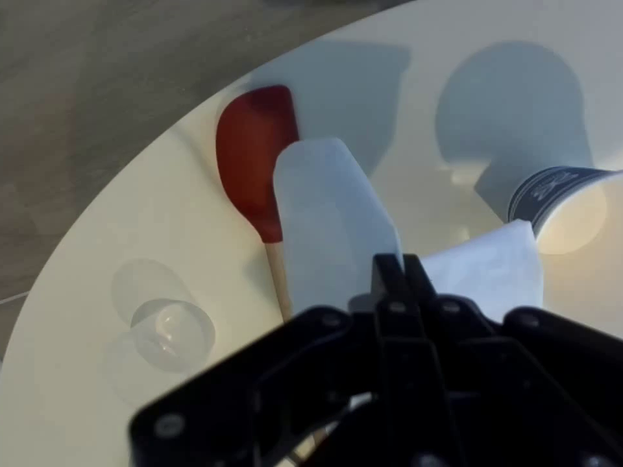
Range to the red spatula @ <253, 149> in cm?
33.3
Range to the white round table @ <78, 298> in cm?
41.6
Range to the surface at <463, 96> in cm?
31.5
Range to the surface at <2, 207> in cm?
127.8
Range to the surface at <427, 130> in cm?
32.5
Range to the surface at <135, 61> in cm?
111.0
